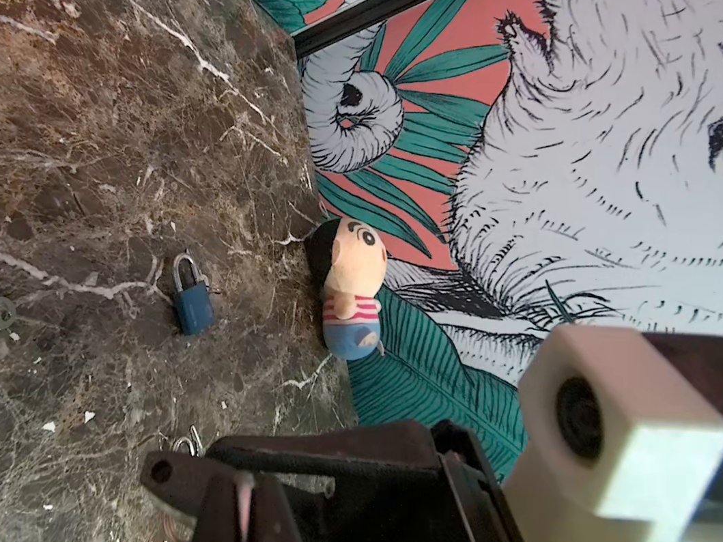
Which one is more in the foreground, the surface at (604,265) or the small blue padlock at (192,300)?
The small blue padlock at (192,300).
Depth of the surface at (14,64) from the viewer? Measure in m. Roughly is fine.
Around 0.24 meters.
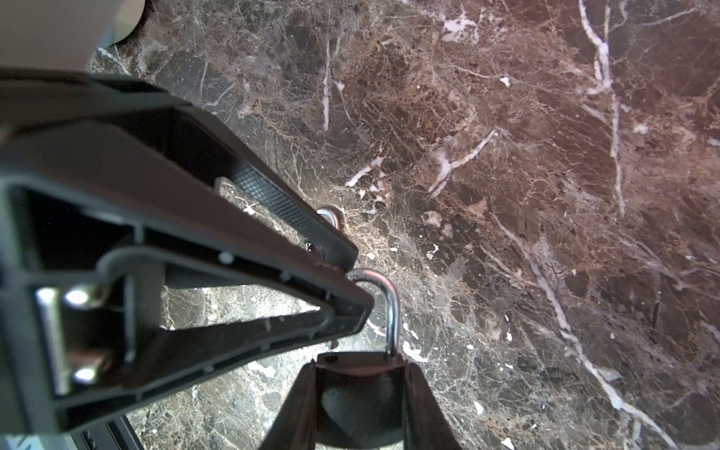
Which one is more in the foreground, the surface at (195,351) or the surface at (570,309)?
The surface at (195,351).
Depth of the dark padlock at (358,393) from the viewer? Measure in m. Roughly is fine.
Around 0.08 meters.
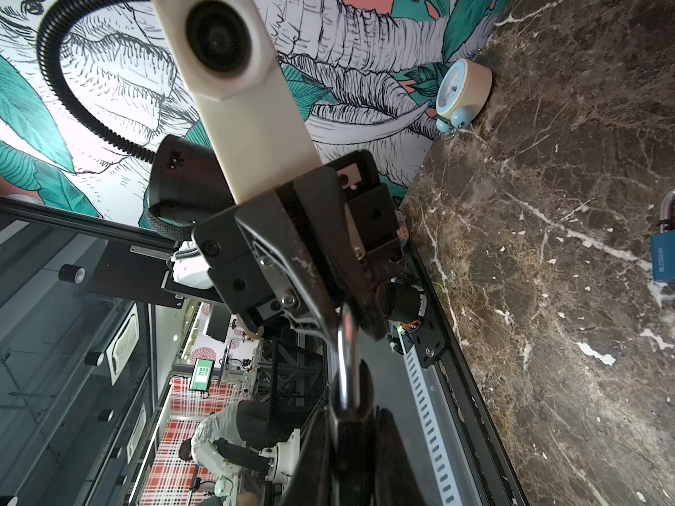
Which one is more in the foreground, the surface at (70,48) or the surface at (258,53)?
The surface at (258,53).
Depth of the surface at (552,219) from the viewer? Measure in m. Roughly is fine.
Around 0.31 meters.
